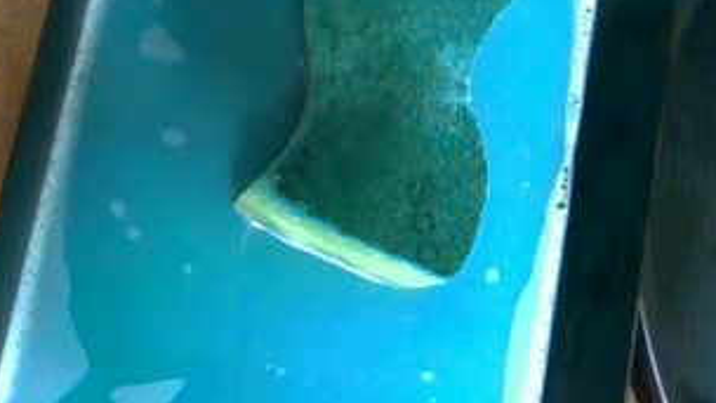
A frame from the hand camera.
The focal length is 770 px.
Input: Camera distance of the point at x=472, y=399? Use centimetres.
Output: 26.0 centimetres.
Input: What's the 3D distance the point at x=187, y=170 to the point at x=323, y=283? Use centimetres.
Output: 5.7 centimetres.
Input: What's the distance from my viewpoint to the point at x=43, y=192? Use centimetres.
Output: 22.1 centimetres.
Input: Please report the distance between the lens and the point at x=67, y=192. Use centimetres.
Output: 22.4 centimetres.
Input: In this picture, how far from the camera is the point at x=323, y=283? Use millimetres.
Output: 248 millimetres.
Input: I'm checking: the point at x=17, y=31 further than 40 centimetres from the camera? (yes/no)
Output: No.
